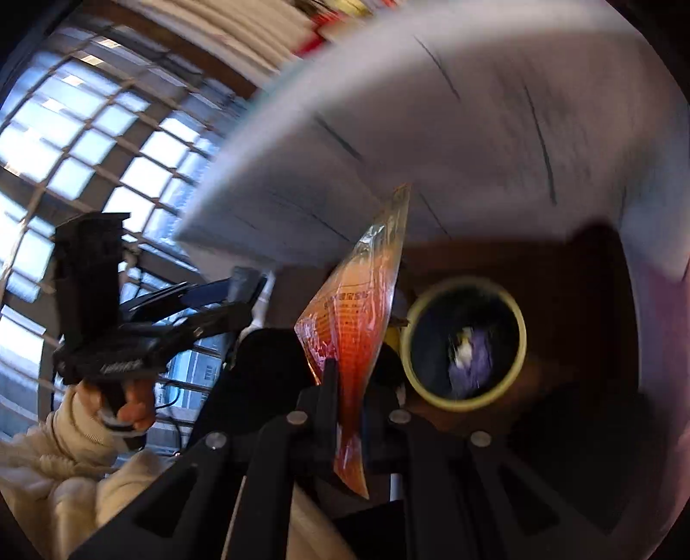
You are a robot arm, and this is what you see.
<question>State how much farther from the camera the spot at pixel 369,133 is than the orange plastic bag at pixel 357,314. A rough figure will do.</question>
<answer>From the viewpoint, the spot at pixel 369,133 is farther than the orange plastic bag at pixel 357,314 by approximately 4 centimeters.</answer>
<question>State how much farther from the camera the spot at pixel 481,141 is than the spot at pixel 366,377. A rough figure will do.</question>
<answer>From the viewpoint, the spot at pixel 481,141 is farther than the spot at pixel 366,377 by approximately 4 centimeters.</answer>
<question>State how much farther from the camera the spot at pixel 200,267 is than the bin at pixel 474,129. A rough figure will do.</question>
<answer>From the viewpoint, the spot at pixel 200,267 is farther than the bin at pixel 474,129 by approximately 28 centimeters.</answer>
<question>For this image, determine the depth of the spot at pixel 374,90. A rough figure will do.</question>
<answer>The camera's distance to the spot at pixel 374,90 comes out to 12 centimeters.</answer>
